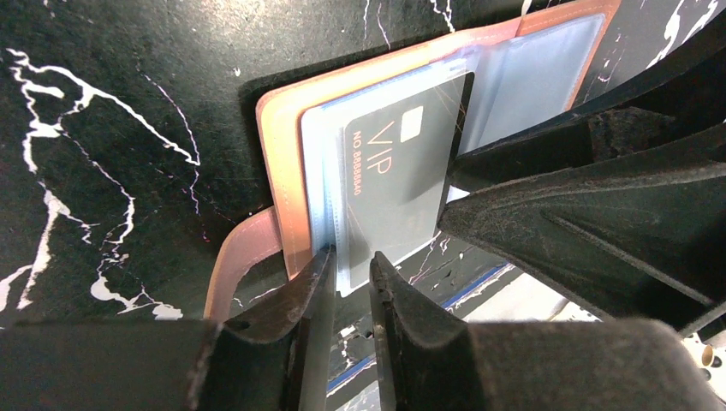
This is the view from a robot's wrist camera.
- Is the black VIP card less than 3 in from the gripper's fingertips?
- Yep
